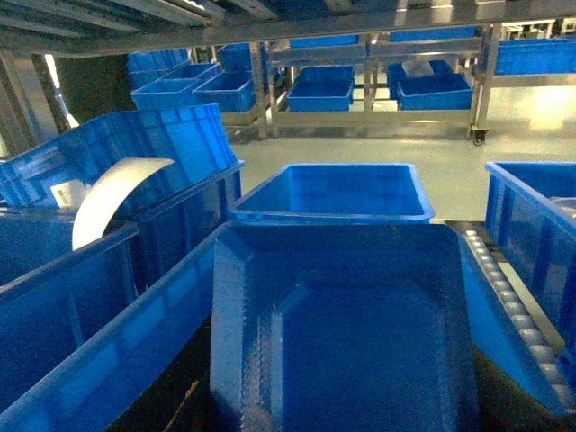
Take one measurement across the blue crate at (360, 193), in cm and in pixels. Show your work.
True size ≈ 32.6 cm
Opposite edges: (247, 193), (425, 193)
Apparent size = 425 - 247 = 178 px
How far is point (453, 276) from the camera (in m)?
0.06
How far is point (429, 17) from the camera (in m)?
0.69
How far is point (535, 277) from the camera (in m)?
0.59
